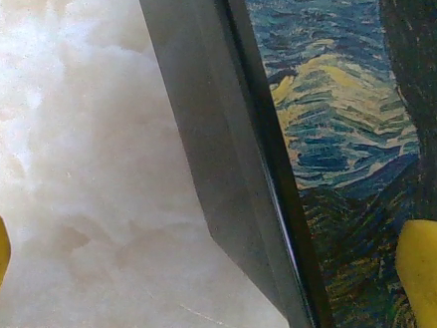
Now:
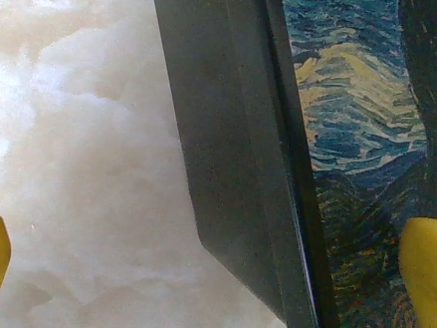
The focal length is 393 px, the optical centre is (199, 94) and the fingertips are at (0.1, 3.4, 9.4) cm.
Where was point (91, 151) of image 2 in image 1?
[120, 101]
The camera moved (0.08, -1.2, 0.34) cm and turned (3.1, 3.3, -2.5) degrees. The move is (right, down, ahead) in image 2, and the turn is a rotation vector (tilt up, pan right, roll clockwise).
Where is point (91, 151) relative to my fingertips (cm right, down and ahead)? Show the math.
In image 1: (120, 101)
Lens distortion: small
Without the rotation = (120, 101) rotated by (-3.1, -3.3, 2.5) degrees = (95, 119)
Disparity in y = 119 − 151 = -32 px
Pixels from centre = 119 − 94 = 25 px
Depth = (focal length × move down − pixels from centre × move ahead) / disparity = (393 × (-1.2) − 25 × 0.34) / (-32) = (-471.6 − 8.5) / (-32) = -480.1 / (-32) = 15.0 cm
Right of the camera = (x − centre x) × depth / focal length = (91 − 199) × 15.0 / 393 = -4.1 cm
Down from the camera = (y − centre y) × depth / focal length = (151 − 94) × 15.0 / 393 = 2.2 cm
Offset = (right, down, depth) − fingertips = (-4.1, 2.2, 15.0) − (0.1, 3.4, 9.4) = (-4.2, -1.2, 5.6) cm
Between the fingers? no
